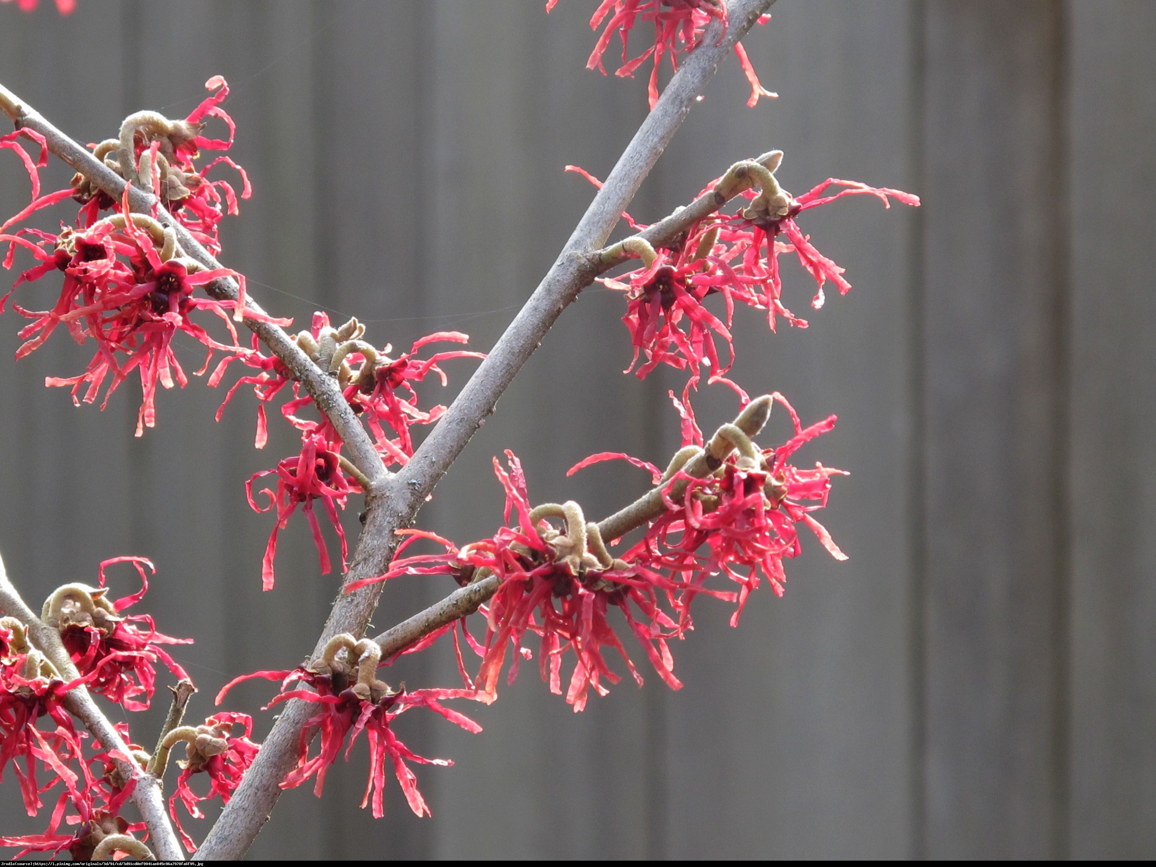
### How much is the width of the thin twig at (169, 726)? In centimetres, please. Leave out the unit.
0.2

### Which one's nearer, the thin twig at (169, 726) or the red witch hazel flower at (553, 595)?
red witch hazel flower

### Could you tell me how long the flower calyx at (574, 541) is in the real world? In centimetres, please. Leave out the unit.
1.4

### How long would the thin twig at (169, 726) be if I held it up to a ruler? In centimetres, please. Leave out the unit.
1.6

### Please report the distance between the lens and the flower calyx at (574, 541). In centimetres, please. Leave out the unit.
20.4

